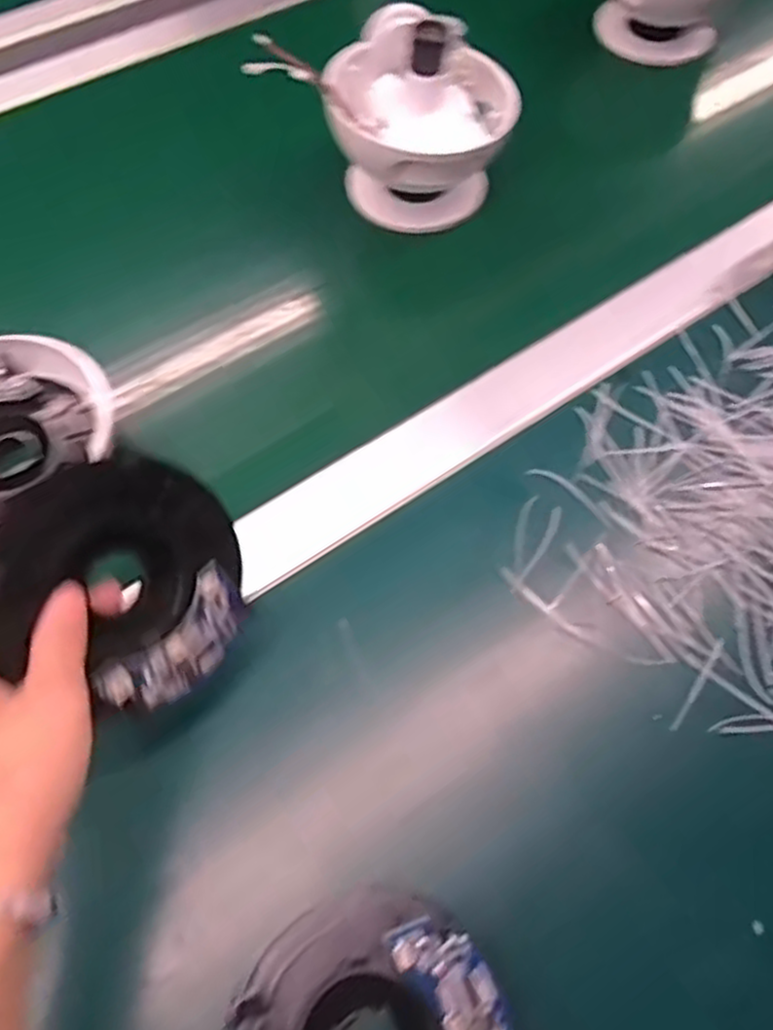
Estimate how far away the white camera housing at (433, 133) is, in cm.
49.2
